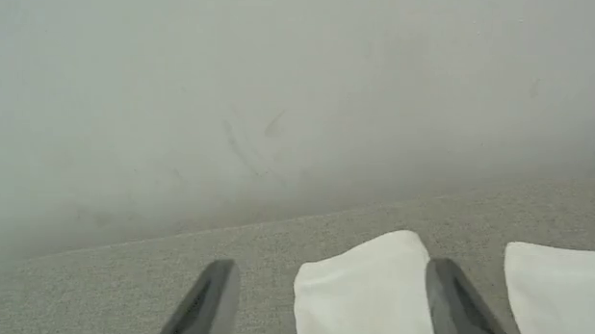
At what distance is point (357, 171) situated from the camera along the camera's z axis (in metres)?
0.489

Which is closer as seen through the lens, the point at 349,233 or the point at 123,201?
the point at 349,233

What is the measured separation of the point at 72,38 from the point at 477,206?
12.92 inches

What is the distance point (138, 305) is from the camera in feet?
0.995

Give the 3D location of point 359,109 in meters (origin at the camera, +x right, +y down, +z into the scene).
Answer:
(0.057, -0.053, 0.444)

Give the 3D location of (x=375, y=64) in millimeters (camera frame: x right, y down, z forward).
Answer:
(68, -87, 418)

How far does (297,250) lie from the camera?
0.322m

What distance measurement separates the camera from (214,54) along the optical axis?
15.90 inches

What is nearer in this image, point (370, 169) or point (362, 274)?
point (362, 274)

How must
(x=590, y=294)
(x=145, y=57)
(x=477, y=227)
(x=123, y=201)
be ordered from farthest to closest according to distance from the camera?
(x=123, y=201)
(x=145, y=57)
(x=477, y=227)
(x=590, y=294)

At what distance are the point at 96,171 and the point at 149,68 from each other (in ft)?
0.410

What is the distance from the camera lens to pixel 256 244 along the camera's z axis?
1.096 ft

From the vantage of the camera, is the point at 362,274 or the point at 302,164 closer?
the point at 362,274

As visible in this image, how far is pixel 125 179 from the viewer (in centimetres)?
47.7

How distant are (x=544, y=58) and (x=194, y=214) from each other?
37.5 cm

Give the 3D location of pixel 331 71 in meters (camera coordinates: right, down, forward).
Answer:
(0.030, -0.081, 0.419)

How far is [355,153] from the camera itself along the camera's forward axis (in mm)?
475

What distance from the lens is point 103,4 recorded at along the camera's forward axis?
374mm

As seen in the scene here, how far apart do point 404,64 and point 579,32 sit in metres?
0.158

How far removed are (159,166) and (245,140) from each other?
3.44 inches

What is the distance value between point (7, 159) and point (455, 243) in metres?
0.399

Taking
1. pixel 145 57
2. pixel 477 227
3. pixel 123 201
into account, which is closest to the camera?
pixel 477 227

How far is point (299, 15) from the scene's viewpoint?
38.9cm
